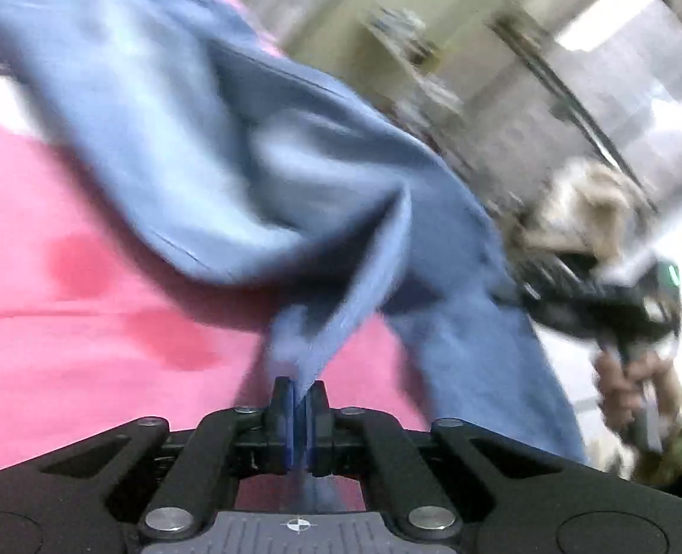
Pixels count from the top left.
> Compute the depth difference, the surface at (594, 92) minus the surface at (69, 375).
about 7.6 feet
> what depth is the surface at (184, 513) at
about 0.2 feet
> Say which is more distant from the camera: the surface at (580, 320) or the surface at (300, 9).
the surface at (300, 9)
